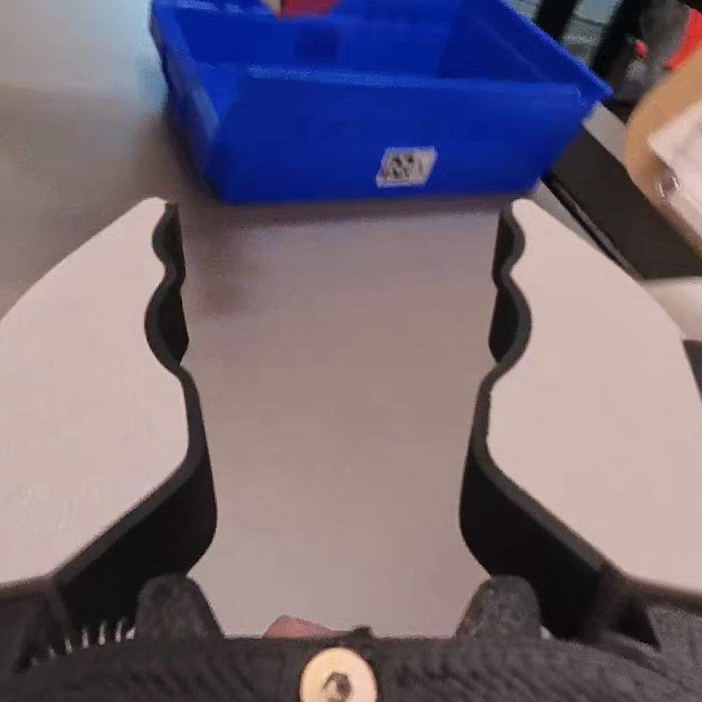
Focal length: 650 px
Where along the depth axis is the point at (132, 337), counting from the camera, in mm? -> Maybe 90 mm.
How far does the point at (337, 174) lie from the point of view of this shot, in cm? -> I'd estimate 42.5 cm.
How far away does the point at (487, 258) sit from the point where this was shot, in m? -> 0.455 m, roughly.
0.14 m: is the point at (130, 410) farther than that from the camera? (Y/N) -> N
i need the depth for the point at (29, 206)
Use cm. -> Approximately 36.9 cm.
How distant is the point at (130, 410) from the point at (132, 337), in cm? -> It comes to 1.4 cm.
